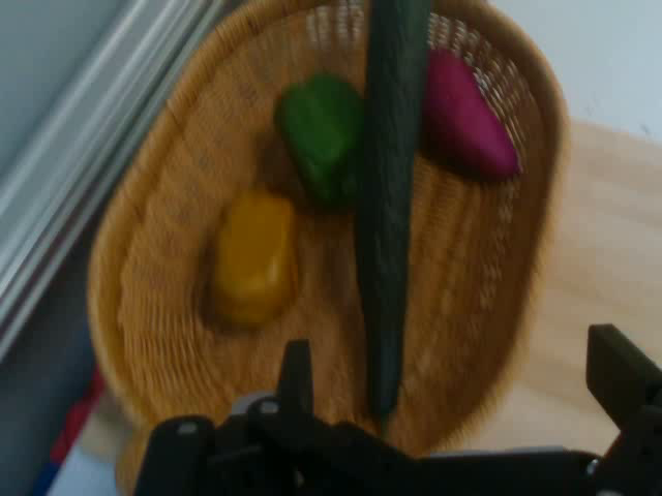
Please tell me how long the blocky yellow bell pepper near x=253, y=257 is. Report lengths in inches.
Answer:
About 3.6 in
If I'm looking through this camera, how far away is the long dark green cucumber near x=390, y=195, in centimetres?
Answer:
About 37.1 cm
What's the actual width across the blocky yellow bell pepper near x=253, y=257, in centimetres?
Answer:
About 5.6 cm
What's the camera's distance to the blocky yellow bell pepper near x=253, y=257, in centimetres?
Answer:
About 38.5 cm
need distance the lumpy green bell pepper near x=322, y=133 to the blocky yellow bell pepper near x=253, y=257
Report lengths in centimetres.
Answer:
About 9.5 cm
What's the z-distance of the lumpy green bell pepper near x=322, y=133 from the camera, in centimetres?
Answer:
About 41.0 cm
